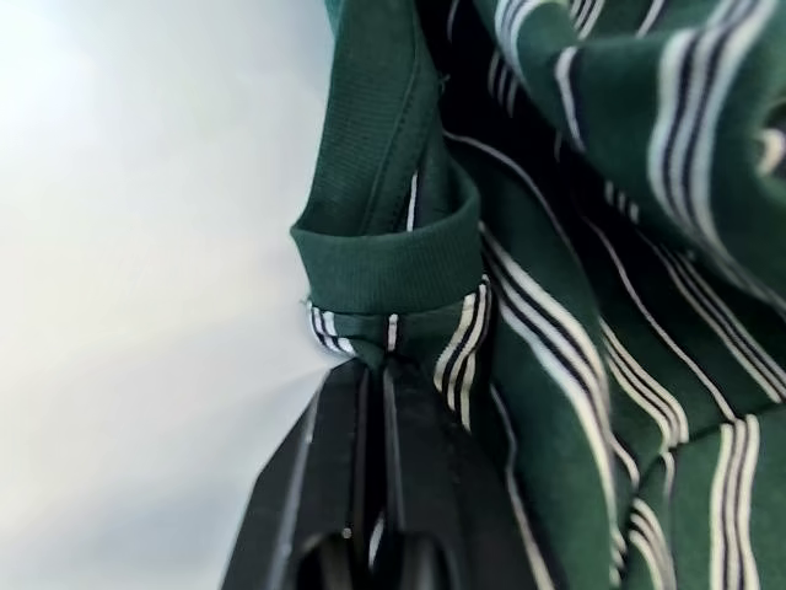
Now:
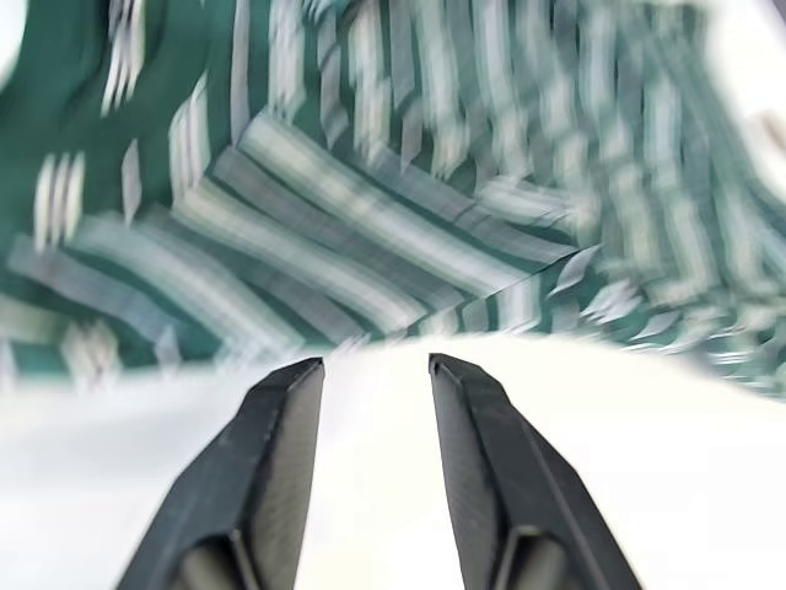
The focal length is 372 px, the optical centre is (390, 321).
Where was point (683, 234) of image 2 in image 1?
out of view
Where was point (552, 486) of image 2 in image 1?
on the gripper
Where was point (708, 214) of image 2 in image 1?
out of view
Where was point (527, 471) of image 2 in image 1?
on the gripper
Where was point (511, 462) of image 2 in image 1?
on the gripper
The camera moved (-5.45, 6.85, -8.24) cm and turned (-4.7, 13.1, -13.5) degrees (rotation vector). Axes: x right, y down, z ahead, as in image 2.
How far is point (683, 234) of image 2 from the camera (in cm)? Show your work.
In image 1: out of view, so can't triangulate
Estimated depth ≈ 22.5 cm
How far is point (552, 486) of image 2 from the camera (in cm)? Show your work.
In image 1: it moves with the camera, so can't triangulate
Estimated depth ≈ 5.9 cm
